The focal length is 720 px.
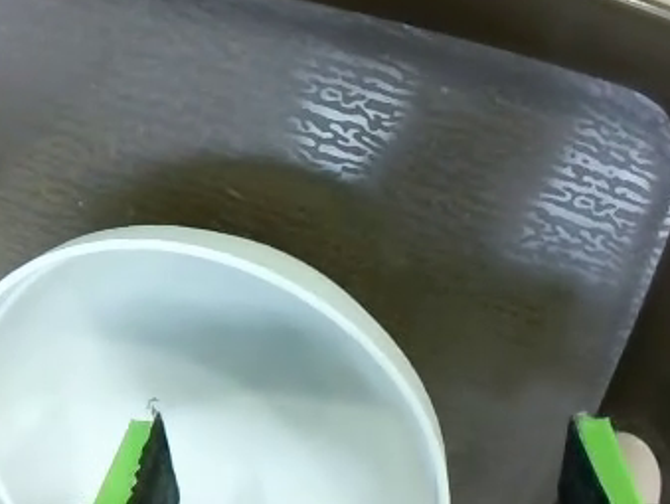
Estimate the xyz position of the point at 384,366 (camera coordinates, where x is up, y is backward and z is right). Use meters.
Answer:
(-0.021, -0.130, 0.009)

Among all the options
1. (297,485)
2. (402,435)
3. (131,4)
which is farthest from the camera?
(297,485)

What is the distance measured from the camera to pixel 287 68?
0.168 meters

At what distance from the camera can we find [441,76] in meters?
0.163

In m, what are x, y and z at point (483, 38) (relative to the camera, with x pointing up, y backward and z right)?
(0.049, -0.158, 0.034)

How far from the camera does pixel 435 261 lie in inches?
6.99

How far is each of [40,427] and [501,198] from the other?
0.134 metres

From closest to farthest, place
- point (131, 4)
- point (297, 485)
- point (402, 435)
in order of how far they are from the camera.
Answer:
point (402, 435) → point (131, 4) → point (297, 485)

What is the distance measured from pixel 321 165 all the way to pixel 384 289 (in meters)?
0.036

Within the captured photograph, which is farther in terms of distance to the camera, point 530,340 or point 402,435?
point 530,340

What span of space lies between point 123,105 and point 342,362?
86mm

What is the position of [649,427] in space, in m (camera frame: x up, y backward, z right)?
(-0.046, -0.171, 0.082)

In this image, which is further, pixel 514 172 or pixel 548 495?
pixel 548 495

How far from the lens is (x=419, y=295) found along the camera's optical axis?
18.1 cm

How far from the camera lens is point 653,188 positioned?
0.164m

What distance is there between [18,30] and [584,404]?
18.3 cm

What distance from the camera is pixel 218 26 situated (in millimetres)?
167

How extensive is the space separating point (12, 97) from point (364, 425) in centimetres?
12.9

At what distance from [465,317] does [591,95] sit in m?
0.064

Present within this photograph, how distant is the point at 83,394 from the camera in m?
0.189

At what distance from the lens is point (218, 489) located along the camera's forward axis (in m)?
0.195

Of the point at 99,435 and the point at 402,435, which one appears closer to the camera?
the point at 402,435

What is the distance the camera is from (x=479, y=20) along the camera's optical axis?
0.506 feet
